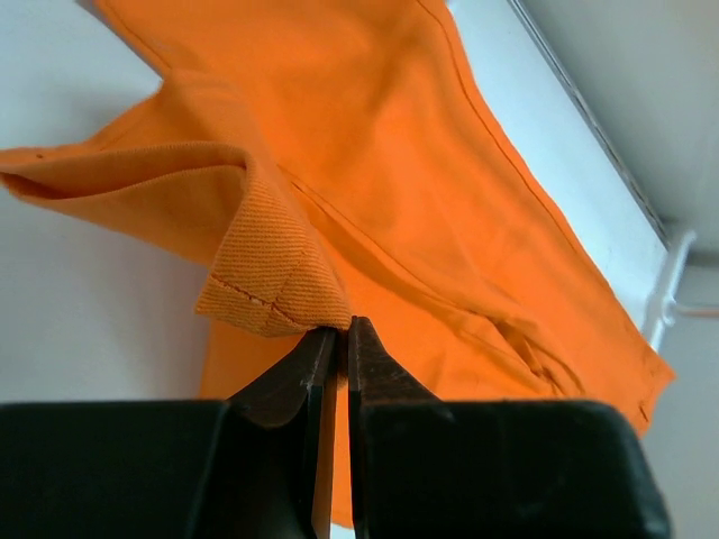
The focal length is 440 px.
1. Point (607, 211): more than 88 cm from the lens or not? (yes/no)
No
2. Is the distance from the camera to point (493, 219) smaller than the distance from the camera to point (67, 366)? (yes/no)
No
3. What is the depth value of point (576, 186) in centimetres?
63.7
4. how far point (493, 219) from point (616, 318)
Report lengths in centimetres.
33.8
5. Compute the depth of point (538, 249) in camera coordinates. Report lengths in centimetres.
57.8
